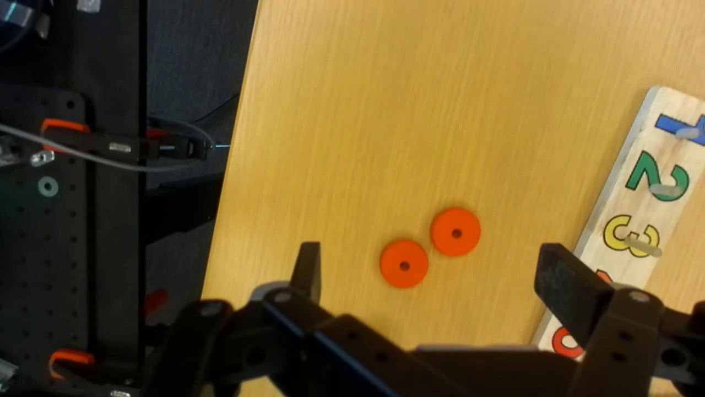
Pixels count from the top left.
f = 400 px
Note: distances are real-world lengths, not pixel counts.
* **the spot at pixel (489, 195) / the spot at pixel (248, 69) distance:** 203 millimeters.
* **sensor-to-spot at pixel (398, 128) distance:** 301 millimeters.
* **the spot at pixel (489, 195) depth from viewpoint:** 306 millimeters.
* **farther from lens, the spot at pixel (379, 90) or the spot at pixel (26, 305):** The spot at pixel (26, 305).
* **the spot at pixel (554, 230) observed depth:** 308 millimeters.
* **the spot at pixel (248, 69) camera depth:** 297 millimeters.
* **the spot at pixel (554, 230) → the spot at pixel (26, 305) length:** 501 millimeters.
